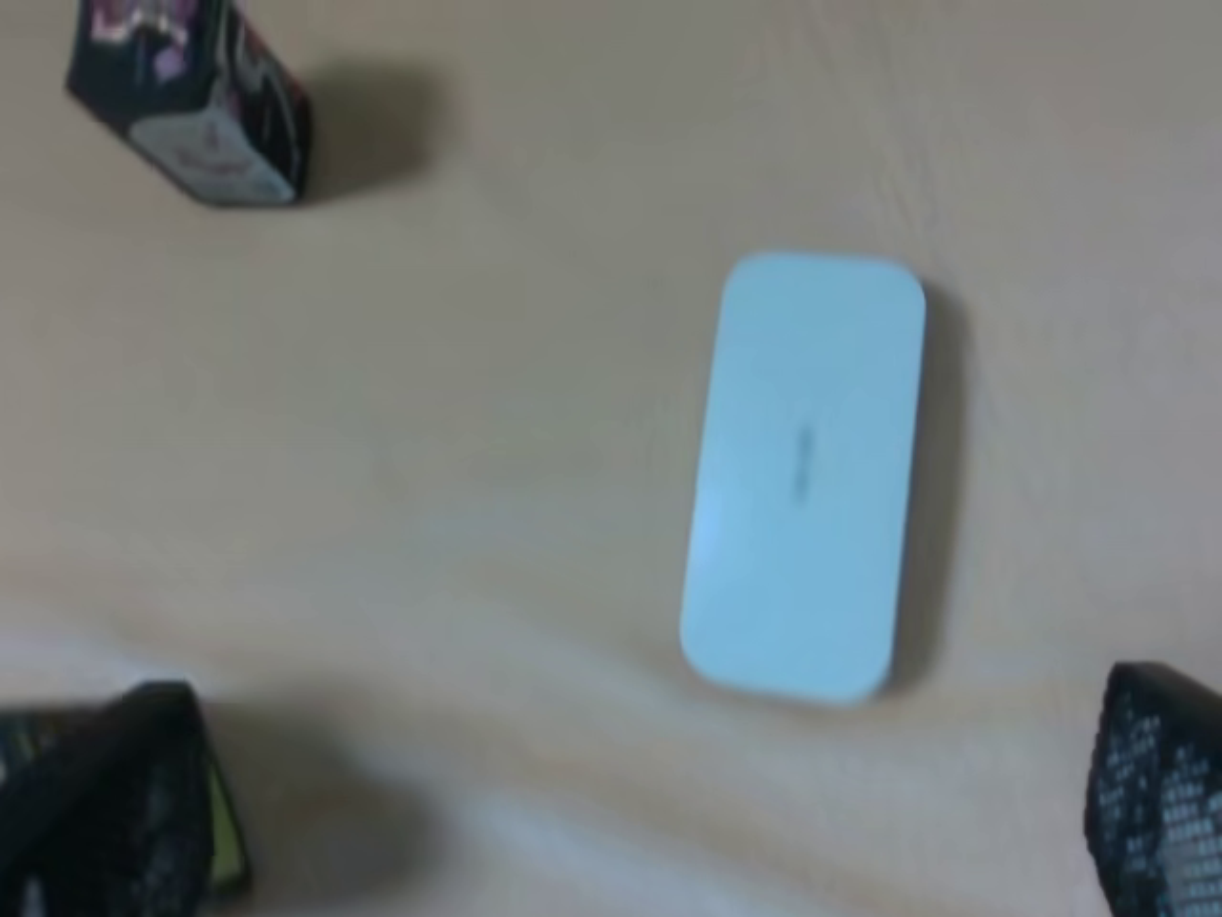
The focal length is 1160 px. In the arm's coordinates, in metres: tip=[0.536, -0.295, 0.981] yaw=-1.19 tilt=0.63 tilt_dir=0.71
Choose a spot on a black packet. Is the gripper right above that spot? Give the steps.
Black packet: pixel (186, 98)
Spot straight below the gripper: (778, 707)
Offset right in the picture: about -0.166 m
Offset up in the picture: about 0.177 m
Picture right, in the arm's axes = (cos(yaw), sin(yaw)) = (cos(-1.19), sin(-1.19)) = (0.372, -0.928)
Picture up, in the arm's axes = (-sin(yaw), cos(yaw)) = (0.928, 0.372)
Move = offset right * picture right + offset up * picture up = -0.166 * (0.372, -0.928) + 0.177 * (0.928, 0.372) = (0.103, 0.220) m
New position = tip + move = (0.536, -0.295) + (0.103, 0.220) = (0.639, -0.075) m
Length of the move = sqrt(0.103^2 + 0.220^2) = 0.243 m
Lined up (within 0.02 m)? 0.243 >= 0.02, so no
